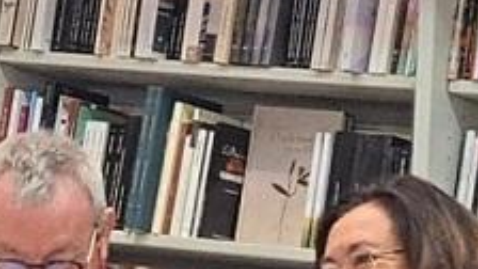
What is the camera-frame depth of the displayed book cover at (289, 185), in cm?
463.7
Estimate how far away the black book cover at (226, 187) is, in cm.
467.2
